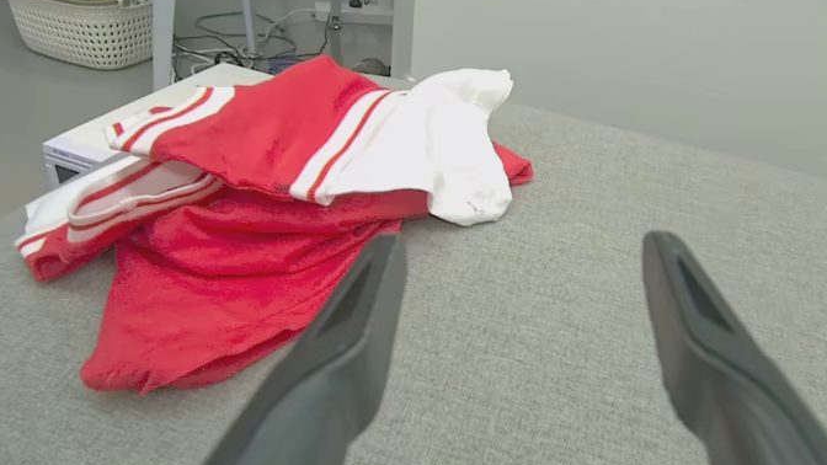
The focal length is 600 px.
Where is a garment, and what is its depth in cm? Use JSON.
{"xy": [281, 169], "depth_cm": 27.6}
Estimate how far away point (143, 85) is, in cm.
121.6
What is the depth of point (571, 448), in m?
0.233
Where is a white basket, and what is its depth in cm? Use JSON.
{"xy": [94, 33], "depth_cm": 119.1}
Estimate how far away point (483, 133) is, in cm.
36.0
